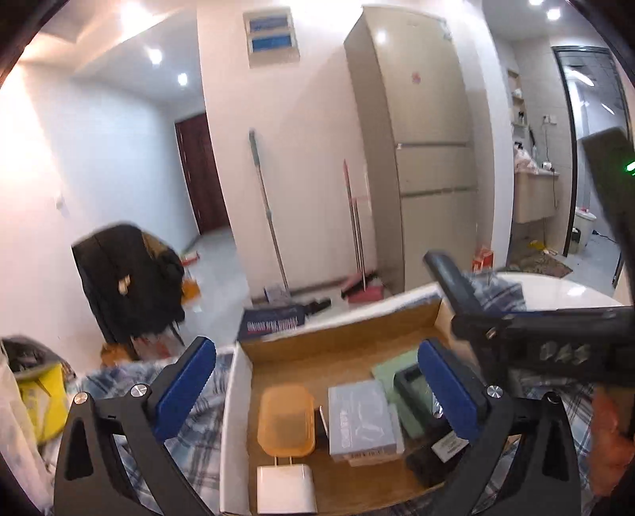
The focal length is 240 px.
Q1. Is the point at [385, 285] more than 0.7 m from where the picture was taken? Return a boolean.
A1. True

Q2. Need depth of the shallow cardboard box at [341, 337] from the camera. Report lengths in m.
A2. 0.26

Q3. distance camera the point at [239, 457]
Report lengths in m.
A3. 0.15

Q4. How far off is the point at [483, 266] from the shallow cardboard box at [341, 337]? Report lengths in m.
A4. 1.53

